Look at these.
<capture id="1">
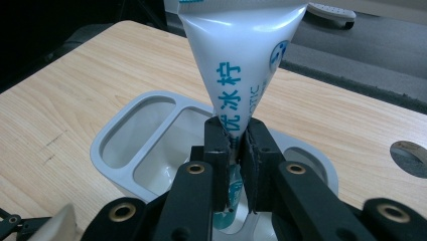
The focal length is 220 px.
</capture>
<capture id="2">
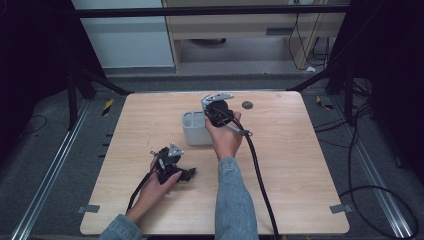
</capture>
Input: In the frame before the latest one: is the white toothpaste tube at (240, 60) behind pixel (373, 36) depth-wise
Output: No
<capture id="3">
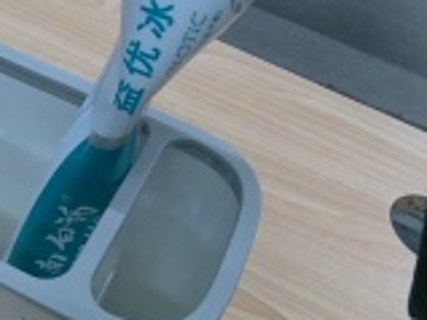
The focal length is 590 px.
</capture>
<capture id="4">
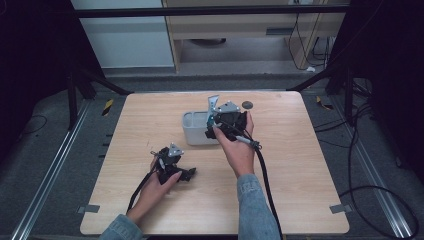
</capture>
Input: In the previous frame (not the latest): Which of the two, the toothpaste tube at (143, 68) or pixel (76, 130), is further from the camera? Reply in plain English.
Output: I think pixel (76, 130).
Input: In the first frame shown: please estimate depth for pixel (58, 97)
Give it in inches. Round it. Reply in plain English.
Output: Maybe 13 inches.
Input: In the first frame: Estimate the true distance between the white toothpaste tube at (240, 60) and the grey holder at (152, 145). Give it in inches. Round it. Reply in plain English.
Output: My estimate is 4 inches.
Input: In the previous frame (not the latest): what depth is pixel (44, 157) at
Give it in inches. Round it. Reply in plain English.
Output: I'd say 9 inches.
